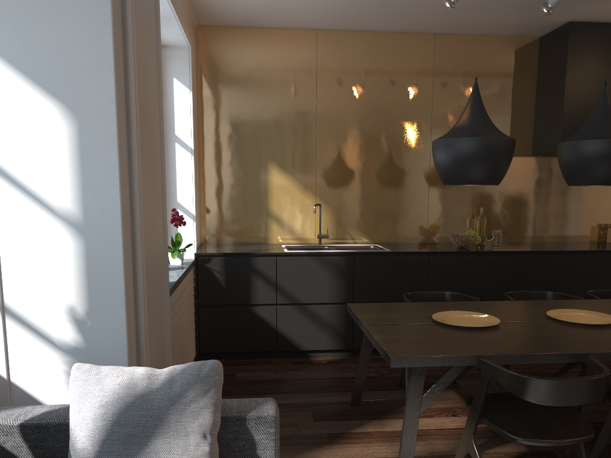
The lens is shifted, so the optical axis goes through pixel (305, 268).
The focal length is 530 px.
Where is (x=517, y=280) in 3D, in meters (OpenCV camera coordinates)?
(1.79, 0.10, 4.44)

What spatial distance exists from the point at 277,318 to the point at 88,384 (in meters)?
2.71

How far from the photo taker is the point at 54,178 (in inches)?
76.3

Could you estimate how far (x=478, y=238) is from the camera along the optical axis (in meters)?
4.54

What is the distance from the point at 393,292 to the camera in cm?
435

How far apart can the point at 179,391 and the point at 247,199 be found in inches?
132

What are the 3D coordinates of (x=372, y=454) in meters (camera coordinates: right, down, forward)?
(0.35, 0.98, 2.79)

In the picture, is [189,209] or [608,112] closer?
[608,112]

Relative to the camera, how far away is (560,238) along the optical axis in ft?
17.0

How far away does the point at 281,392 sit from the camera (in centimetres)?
363

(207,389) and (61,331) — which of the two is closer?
(207,389)

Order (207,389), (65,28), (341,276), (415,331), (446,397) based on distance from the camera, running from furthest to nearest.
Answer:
1. (341,276)
2. (446,397)
3. (415,331)
4. (65,28)
5. (207,389)

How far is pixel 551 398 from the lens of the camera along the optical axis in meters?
2.04

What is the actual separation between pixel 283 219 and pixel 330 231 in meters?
0.46

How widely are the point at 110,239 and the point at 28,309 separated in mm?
409

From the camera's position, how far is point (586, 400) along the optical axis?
2063mm

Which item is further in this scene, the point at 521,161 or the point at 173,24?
the point at 521,161

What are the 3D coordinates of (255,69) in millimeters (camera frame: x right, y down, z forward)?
(-440, -1760, 4659)

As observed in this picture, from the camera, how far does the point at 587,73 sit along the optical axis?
4.47m

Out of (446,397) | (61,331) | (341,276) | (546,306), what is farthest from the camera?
(341,276)

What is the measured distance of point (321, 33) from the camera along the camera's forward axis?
4.67m

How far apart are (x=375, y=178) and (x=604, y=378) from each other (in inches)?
124

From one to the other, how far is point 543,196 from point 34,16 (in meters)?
4.59
